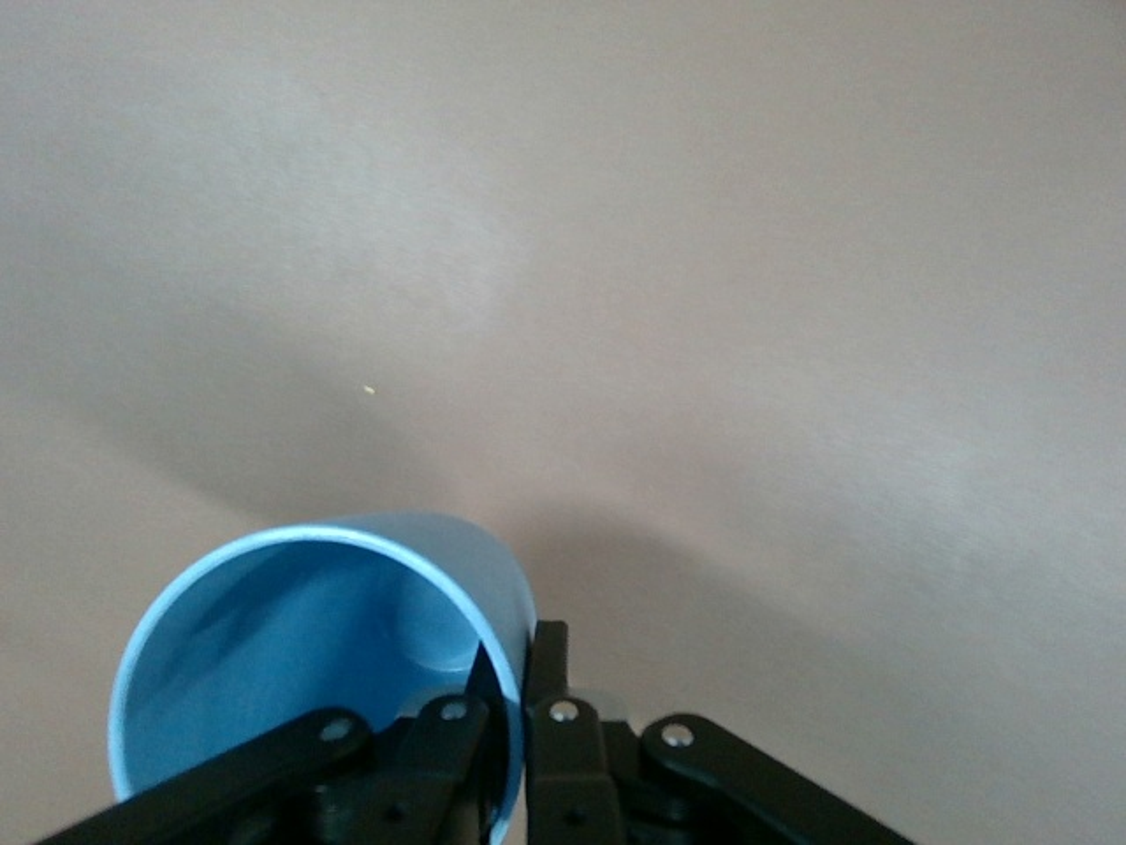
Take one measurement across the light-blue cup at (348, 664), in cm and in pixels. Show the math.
Actual size: about 7.6 cm
Endpoints: (130, 639), (520, 684)
Apparent size = sqrt((520 - 130)^2 + (684 - 639)^2) = 393 px
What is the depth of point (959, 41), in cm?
27.1
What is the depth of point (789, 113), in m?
0.277
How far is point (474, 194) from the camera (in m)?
0.288
